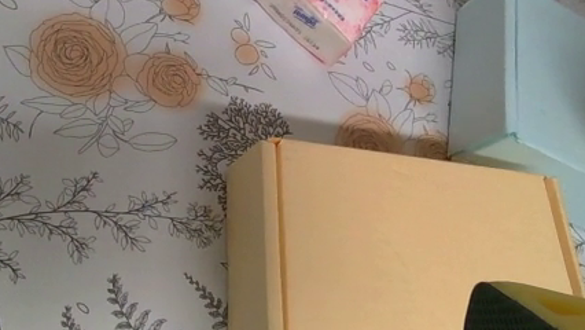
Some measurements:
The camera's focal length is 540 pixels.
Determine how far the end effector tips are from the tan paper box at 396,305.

Roughly 123 millimetres

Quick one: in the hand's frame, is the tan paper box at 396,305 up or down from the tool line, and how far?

Down: 76 millimetres

